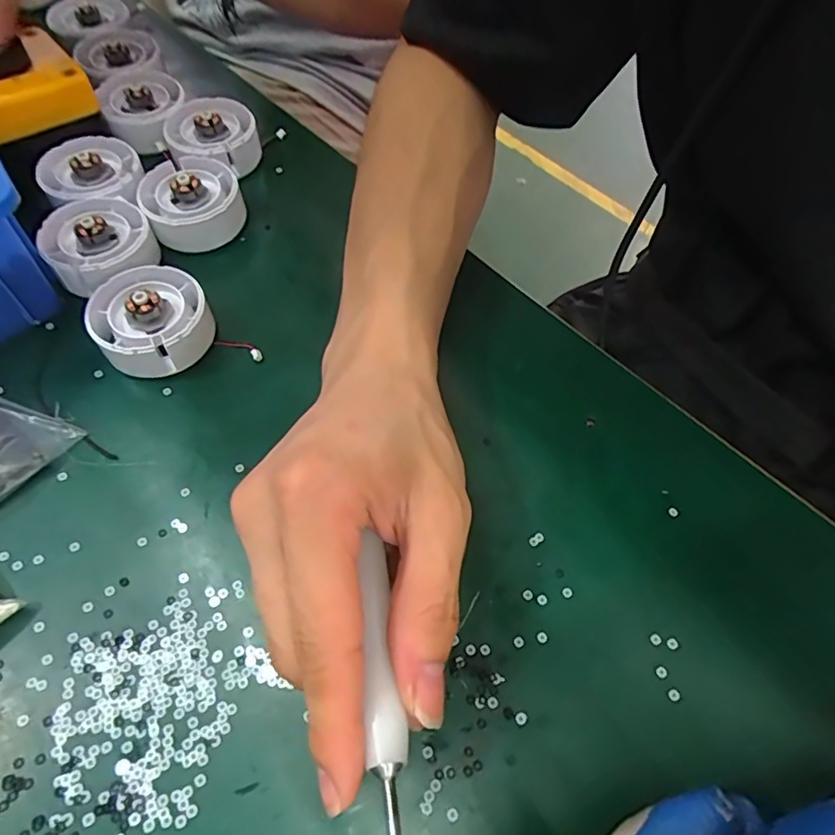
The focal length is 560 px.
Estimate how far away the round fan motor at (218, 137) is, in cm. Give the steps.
Endpoints: (162, 136), (259, 137)
True span ≈ 6.0 cm
Span in the image = √((259 − 162)² + (137 − 136)²) = 97 px
Distance from the camera = focal length × true span ÷ span in the image = 560 × 6.0 ÷ 97 = 34.6 cm
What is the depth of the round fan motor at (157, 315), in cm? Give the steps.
Endpoints: (84, 323), (216, 323)
True span ≈ 6.5 cm
Span in the image = 216 − 84 = 132 px
Distance from the camera = focal length × true span ÷ span in the image = 560 × 6.5 ÷ 132 = 27.6 cm
